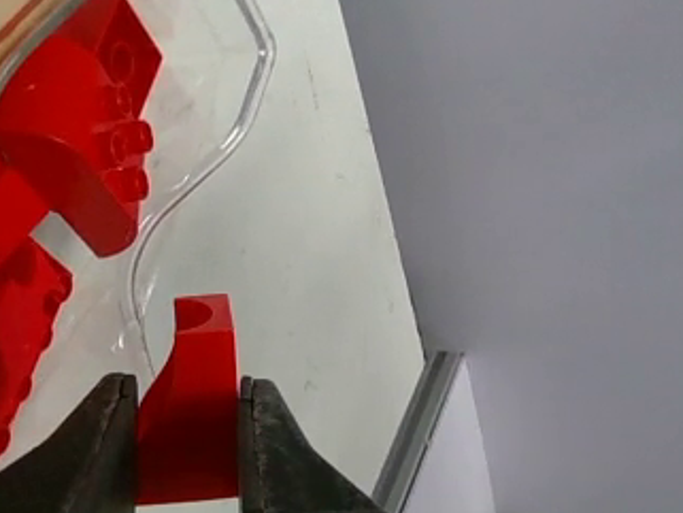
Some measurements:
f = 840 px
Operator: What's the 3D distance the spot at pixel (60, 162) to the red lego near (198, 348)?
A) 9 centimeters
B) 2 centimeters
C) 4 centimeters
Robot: A
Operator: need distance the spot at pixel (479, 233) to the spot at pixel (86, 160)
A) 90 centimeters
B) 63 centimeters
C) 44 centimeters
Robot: C
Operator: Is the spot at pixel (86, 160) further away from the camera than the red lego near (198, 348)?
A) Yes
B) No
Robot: A
